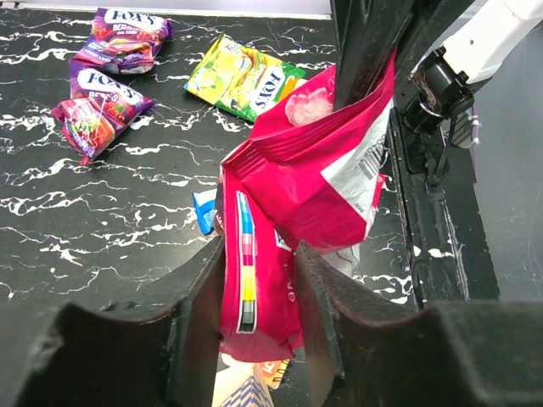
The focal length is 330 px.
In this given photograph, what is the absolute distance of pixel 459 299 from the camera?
0.475m

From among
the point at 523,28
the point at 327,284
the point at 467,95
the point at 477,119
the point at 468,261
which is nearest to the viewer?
the point at 327,284

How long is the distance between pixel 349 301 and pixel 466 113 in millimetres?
614

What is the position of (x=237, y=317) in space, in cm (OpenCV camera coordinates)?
(-1.0, 4.0, 12.0)

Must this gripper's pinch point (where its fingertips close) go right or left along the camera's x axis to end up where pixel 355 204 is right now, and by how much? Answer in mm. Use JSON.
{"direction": "right", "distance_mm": 44}

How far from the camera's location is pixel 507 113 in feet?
1.945

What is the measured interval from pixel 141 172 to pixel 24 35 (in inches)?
13.81

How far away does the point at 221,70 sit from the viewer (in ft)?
1.789

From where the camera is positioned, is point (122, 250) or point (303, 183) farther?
point (122, 250)

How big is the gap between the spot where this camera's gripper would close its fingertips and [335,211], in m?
0.038

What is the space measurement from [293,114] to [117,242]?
39.1cm

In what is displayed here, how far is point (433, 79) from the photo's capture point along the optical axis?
1.485 feet

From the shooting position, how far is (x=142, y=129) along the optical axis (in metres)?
0.533

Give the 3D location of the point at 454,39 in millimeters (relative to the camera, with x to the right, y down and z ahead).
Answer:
(242, -213, 421)

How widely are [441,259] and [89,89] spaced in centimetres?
58.8

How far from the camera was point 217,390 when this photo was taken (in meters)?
0.343

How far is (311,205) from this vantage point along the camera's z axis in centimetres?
14.3

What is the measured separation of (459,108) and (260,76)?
0.307 m

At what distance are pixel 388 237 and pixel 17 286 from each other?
0.525 metres

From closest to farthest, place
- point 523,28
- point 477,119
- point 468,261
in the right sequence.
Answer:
point 523,28
point 468,261
point 477,119

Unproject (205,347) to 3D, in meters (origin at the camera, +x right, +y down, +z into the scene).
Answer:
(-0.017, 0.042, 0.098)

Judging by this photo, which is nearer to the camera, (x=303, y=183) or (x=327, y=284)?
(x=327, y=284)

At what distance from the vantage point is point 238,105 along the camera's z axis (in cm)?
54.1

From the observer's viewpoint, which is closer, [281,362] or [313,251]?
[313,251]

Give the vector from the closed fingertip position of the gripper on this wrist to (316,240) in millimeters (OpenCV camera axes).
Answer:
(27, -2, 12)

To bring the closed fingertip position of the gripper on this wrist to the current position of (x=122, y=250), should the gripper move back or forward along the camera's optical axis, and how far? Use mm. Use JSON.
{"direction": "forward", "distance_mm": 317}

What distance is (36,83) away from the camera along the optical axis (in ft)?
1.799
